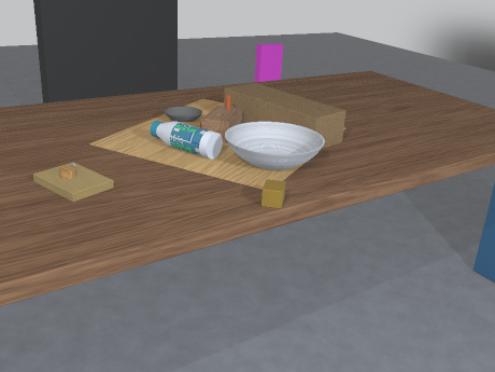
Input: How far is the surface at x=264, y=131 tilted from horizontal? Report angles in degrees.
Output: 54 deg
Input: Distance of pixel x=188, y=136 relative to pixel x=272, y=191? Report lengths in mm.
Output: 229 millimetres
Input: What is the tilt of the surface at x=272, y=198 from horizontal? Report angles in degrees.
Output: 90 deg
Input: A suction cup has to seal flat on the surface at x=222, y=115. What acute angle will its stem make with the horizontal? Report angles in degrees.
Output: 88 deg
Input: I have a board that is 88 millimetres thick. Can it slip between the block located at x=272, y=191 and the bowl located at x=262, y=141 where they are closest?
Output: nope
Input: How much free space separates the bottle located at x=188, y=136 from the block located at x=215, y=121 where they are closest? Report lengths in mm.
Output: 38 millimetres
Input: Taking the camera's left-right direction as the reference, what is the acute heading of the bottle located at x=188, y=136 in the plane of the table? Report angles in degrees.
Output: 34 deg
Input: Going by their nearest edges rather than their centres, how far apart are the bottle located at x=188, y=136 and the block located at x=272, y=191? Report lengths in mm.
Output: 153 millimetres
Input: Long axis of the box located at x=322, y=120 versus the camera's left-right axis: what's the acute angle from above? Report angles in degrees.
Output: 46 deg
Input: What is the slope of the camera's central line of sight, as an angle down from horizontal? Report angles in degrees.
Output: 24 deg
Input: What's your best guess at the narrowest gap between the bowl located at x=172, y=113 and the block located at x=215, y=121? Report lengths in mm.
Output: 33 millimetres
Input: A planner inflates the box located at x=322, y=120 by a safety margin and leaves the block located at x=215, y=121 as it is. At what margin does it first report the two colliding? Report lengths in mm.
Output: 15 millimetres
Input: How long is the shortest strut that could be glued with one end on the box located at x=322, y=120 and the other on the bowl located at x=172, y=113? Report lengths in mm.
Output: 48 millimetres
